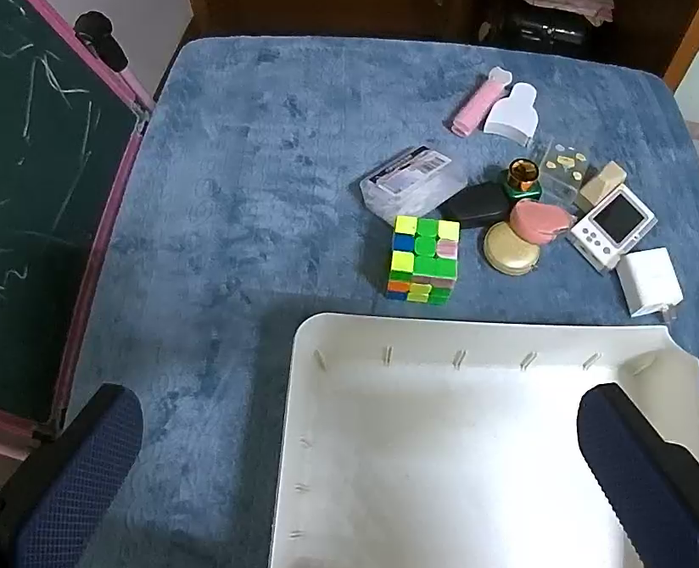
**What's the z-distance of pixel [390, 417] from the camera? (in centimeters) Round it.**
40

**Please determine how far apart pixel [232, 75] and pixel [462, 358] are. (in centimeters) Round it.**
41

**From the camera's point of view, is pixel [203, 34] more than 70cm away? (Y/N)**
Y

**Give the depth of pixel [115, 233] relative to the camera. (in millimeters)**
478

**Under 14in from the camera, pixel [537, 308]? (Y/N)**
N

